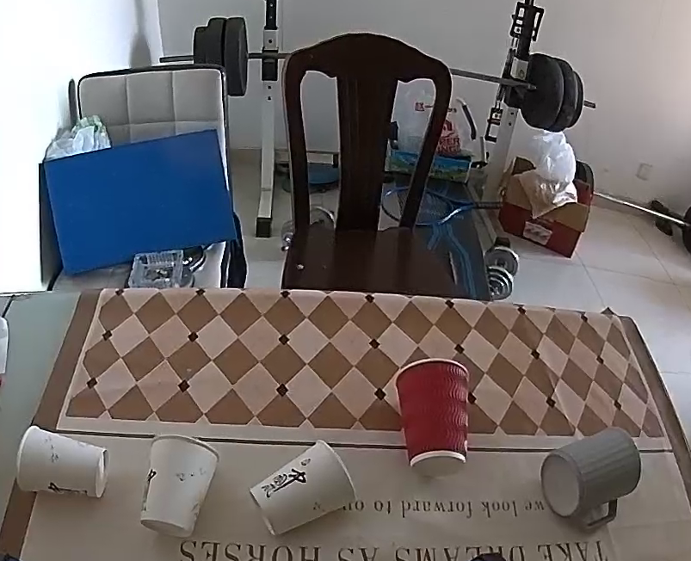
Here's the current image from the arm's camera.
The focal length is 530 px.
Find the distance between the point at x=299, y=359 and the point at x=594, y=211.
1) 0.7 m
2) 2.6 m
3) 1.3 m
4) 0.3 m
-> 2) 2.6 m
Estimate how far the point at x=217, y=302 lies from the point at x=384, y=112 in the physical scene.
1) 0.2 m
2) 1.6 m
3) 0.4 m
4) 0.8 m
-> 4) 0.8 m
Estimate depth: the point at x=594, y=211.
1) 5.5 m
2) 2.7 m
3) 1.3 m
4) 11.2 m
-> 2) 2.7 m
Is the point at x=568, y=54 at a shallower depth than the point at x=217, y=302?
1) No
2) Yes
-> 1) No
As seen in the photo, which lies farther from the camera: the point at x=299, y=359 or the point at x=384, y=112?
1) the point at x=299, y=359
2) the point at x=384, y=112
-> 2) the point at x=384, y=112
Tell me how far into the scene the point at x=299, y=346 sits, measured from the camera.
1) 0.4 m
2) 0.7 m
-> 2) 0.7 m
